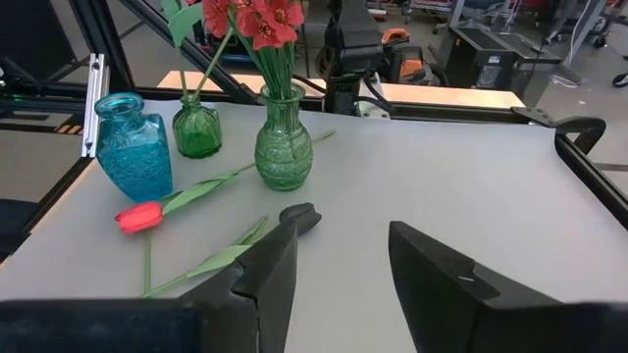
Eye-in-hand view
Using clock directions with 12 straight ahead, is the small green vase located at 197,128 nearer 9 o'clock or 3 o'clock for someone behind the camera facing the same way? 9 o'clock
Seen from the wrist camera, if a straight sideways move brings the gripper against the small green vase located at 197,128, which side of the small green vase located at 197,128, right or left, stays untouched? left
